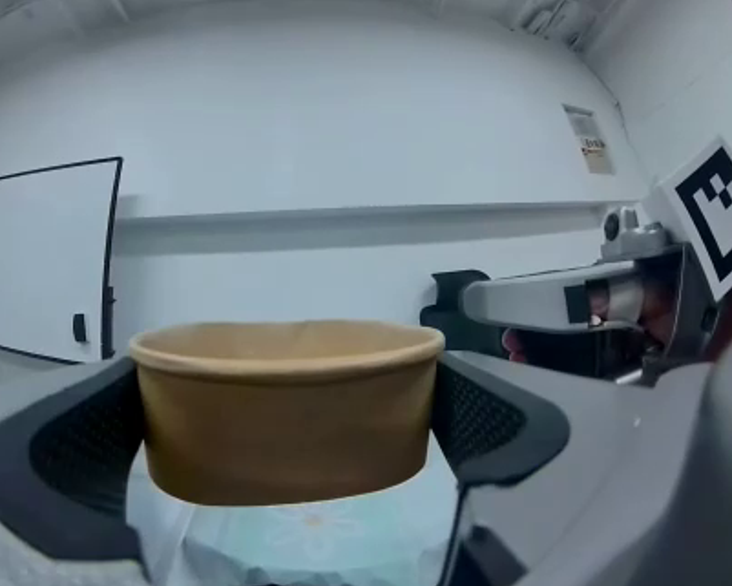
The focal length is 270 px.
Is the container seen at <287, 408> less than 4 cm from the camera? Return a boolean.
False
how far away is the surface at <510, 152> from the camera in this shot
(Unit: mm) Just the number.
1492
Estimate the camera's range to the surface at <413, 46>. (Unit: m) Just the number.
1.374
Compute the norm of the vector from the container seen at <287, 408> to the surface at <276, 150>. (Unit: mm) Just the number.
1332
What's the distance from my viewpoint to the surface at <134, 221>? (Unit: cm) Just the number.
98.1
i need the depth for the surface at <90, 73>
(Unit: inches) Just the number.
31.2
